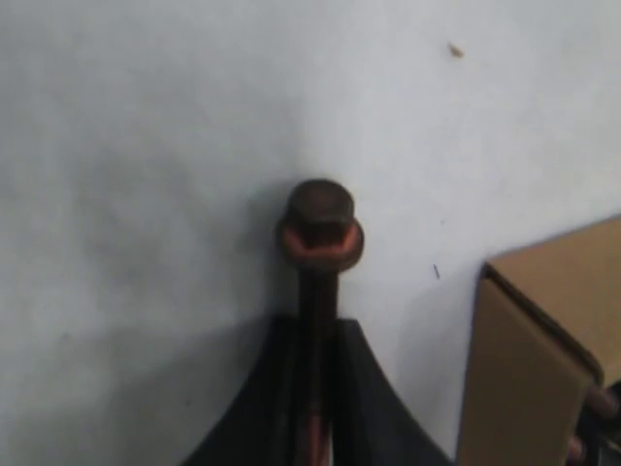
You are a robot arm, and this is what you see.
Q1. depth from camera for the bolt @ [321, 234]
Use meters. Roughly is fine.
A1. Its depth is about 0.09 m.

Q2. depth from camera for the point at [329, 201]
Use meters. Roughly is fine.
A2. Its depth is about 0.09 m.

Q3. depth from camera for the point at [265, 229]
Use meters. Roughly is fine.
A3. Its depth is about 0.10 m.

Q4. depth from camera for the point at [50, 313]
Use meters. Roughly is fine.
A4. Its depth is about 0.09 m.

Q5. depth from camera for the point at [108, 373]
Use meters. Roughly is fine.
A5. Its depth is about 0.10 m.

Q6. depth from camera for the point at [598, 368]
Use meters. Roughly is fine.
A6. Its depth is about 0.10 m.

